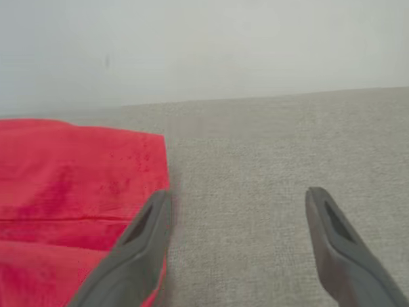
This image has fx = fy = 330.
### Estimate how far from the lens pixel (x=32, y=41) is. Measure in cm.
51.4 cm

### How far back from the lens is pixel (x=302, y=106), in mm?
342 mm

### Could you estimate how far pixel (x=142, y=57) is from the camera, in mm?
517 mm

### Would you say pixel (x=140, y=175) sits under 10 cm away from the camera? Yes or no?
no

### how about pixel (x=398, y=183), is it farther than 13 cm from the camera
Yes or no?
yes

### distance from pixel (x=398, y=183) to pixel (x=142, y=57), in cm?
40.1 cm

